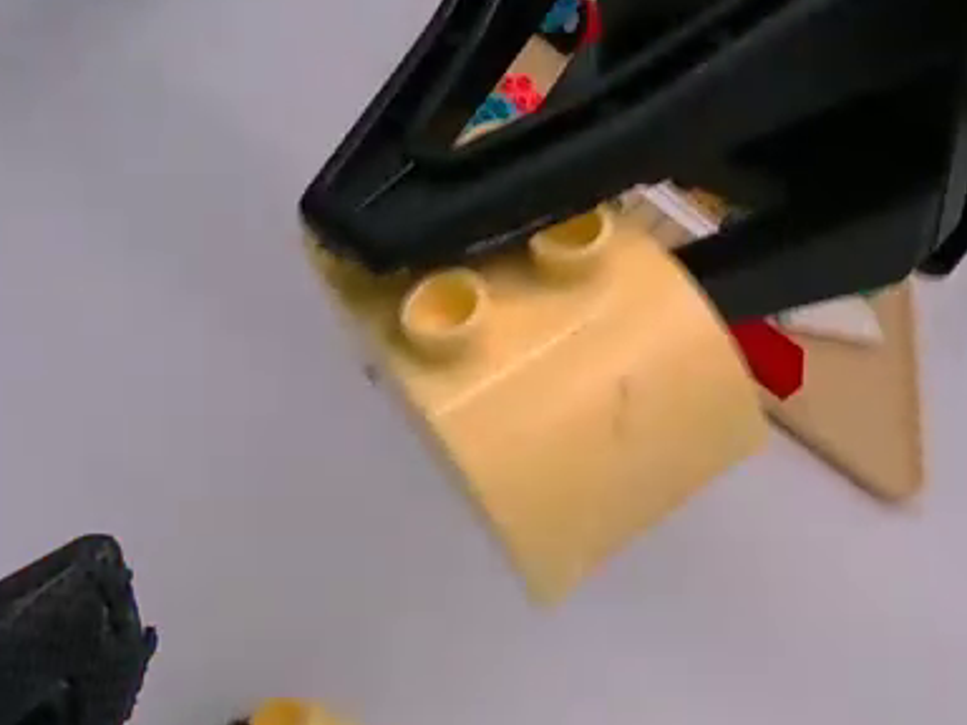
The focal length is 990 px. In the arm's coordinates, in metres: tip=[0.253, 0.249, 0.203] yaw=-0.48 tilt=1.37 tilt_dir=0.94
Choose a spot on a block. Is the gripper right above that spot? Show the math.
Block: pixel (598, 404)
Spot straight below the gripper: (574, 617)
Error right in the image ~ -0.007 m (as if seen from straight overhead; perspective puts the point's pixel right of the landing spot)
Error up in the image ~ 0.014 m
Image right, in the arm's axes = (cos(yaw), sin(yaw)) = (cos(-0.48), sin(-0.48)) = (0.887, -0.462)
Image up, in the arm's axes = (-sin(yaw), cos(yaw)) = (0.462, 0.887)
Move = error right * image right + error up * image up = -0.007 * (0.887, -0.462) + 0.014 * (0.462, 0.887) = (0.000, 0.016) m
Target = tip + move = (0.253, 0.249) + (0.000, 0.016) = (0.253, 0.265) m
Distance to move = sqrt(0.000**2 + 0.016**2) = 0.016 m
Lined up (within 0.02 m)? 0.016 < 0.02, so yes
